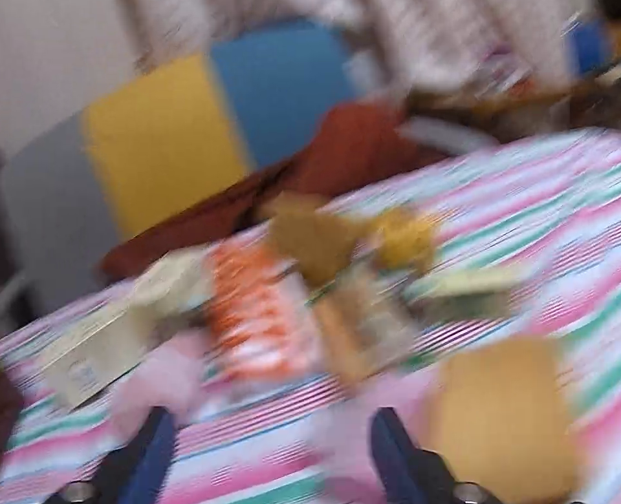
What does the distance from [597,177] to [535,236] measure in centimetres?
19.7

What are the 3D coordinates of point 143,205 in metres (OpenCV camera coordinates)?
(-0.444, -0.136, 1.005)

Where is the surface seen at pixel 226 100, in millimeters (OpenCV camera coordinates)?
(-215, -415, 1005)

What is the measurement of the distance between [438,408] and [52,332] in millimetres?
517

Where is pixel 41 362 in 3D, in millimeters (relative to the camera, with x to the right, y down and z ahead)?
(-241, 93, 288)

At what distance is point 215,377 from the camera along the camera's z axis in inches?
11.56

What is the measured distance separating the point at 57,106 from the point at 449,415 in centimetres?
143.4

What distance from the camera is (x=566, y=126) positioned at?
1121mm

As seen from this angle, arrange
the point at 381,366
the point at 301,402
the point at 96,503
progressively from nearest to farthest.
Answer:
the point at 96,503 → the point at 381,366 → the point at 301,402

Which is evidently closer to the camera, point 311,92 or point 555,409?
point 555,409

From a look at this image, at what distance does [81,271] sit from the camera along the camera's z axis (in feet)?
3.30

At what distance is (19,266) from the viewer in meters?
1.03

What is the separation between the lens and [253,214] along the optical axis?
94.5 cm

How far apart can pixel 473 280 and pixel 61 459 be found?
13.84 inches

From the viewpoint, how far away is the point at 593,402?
0.572ft

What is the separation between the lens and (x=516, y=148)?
0.60 meters

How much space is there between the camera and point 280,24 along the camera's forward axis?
1.04m

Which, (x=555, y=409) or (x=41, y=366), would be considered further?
(x=41, y=366)

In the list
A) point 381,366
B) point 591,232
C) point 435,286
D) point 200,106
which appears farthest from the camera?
point 200,106

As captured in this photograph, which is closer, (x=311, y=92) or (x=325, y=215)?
(x=325, y=215)

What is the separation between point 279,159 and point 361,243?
73.6 cm

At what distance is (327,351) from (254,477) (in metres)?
0.09

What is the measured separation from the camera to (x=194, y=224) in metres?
0.97
